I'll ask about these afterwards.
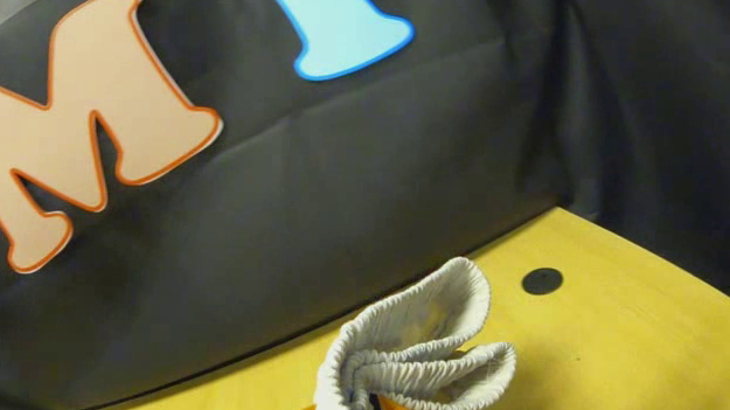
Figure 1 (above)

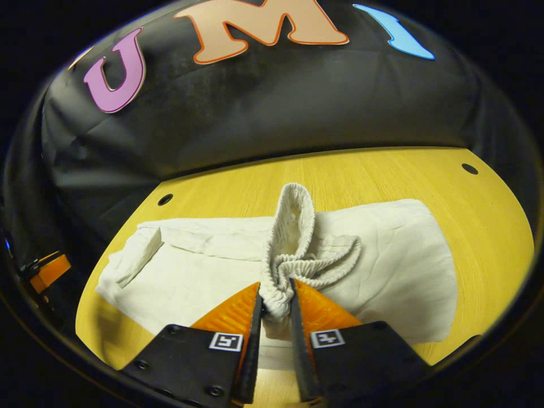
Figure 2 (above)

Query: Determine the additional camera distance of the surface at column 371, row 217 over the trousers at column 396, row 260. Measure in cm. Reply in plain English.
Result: It's 5.8 cm deeper.
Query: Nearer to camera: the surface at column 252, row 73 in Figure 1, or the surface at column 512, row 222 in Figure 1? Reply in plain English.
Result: The surface at column 252, row 73 in Figure 1 is closer to the camera.
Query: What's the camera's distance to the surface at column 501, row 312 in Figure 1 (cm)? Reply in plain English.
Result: The surface at column 501, row 312 in Figure 1 sits about 41.5 cm away.
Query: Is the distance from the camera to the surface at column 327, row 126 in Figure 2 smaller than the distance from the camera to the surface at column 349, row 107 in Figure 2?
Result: No
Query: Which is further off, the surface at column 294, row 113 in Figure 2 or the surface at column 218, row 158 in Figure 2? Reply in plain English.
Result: I'd go with the surface at column 218, row 158 in Figure 2.
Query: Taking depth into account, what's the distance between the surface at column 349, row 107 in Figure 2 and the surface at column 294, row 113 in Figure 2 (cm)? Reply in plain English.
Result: approx 14.3 cm
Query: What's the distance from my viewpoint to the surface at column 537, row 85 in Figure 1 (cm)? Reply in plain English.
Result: I'd estimate 55.6 cm.
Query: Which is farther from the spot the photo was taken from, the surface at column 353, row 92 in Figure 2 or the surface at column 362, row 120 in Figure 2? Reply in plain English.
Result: Farther: the surface at column 362, row 120 in Figure 2
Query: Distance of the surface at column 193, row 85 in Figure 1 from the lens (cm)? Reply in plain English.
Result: About 43.3 cm from the camera.
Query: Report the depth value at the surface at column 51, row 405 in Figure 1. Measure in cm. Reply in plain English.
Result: About 47.5 cm.
